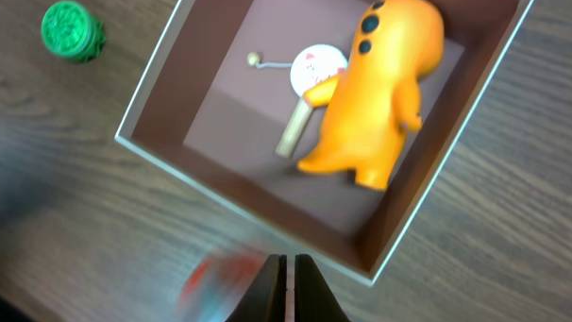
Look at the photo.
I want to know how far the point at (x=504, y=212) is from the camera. 0.250 m
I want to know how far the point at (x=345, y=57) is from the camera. 0.267 m
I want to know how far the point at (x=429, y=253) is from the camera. 0.259 m
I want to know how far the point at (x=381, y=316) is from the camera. 0.265 m
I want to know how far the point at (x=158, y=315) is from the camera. 0.297 m
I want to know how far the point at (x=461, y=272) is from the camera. 0.255 m
